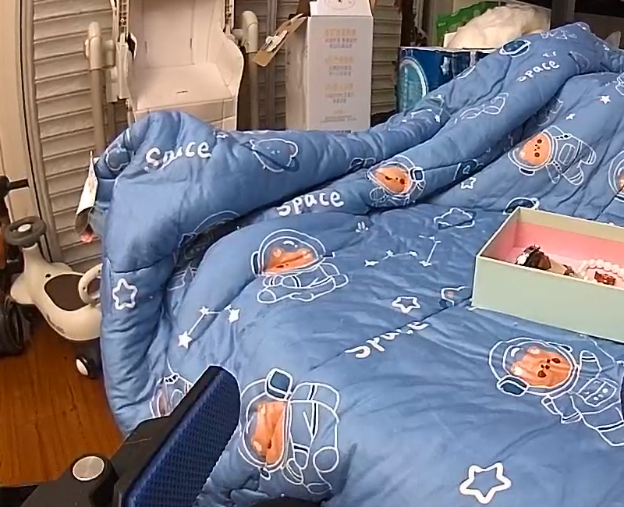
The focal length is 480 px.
does the spot at x=422, y=257 sit closer to the lens than the spot at x=157, y=505 does
True or false?
False.
Is the spot at x=264, y=213 further back in the scene than the spot at x=559, y=3? True or false?
False.
Depth to the spot at x=49, y=125, please. (Unit: m) Answer in a sentence.
The depth is 1.313 m.
Please report the distance between the lens and the spot at x=62, y=200. (Unit: m) Answer in a sentence.
The camera is 1.433 m from the spot at x=62, y=200.
Can you measure the spot at x=106, y=183 to the spot at x=157, y=505? (Unit: m) Tell me briefly.
Estimated: 0.492 m.
For the log: distance between the spot at x=422, y=257 and the spot at x=62, y=200? (Unit: m) Tell me briefly.
About 1.367 m.
What's the range from the camera to the spot at x=106, y=183? (Unit: m) Answer in a sentence.
That's 0.509 m.
